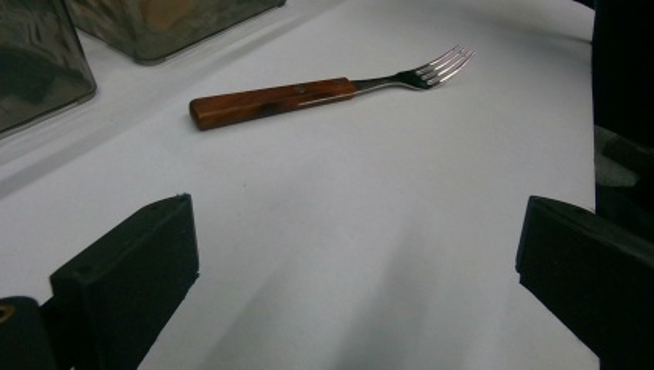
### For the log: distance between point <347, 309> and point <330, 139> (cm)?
9.6 cm

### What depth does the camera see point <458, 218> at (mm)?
170 mm

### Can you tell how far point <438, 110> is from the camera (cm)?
23.0 cm

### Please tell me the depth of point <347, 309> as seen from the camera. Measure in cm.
13.0 cm

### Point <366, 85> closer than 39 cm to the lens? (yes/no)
yes

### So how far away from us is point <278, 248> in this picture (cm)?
14.1 cm

